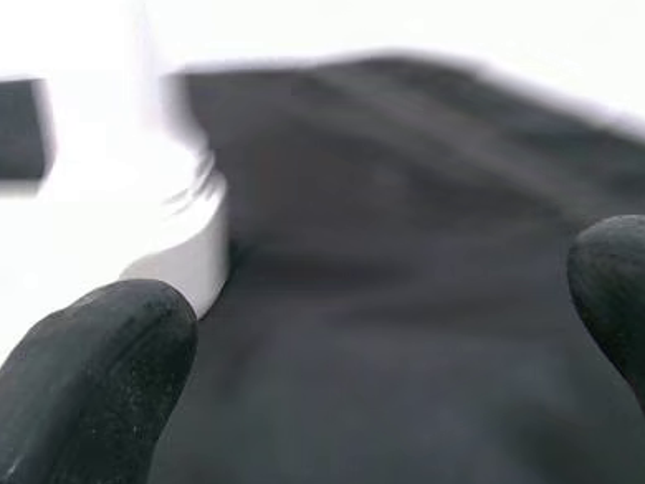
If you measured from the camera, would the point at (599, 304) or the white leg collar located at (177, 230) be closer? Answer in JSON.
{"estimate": "point at (599, 304)"}
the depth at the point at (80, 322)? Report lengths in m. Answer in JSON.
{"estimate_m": 0.081}
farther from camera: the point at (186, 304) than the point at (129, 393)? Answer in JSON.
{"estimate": true}
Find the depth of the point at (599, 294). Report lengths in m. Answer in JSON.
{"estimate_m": 0.095}
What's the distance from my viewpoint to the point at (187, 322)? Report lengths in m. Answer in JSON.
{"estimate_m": 0.101}
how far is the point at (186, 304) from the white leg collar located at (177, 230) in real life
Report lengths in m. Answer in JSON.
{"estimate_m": 0.162}
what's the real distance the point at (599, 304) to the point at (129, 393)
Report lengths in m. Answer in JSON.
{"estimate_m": 0.065}
